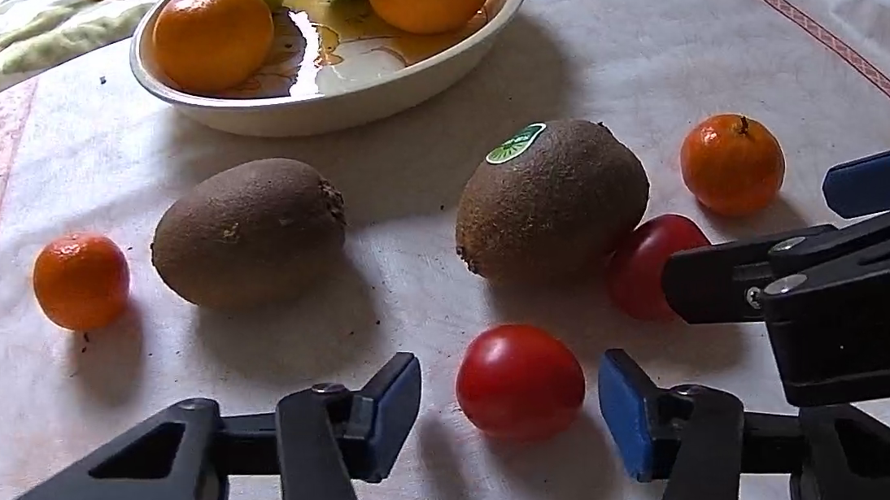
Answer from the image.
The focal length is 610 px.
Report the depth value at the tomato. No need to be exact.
Around 14 centimeters.

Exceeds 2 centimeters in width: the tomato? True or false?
True.

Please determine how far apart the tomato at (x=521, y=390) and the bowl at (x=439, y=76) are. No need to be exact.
Around 14 centimeters.

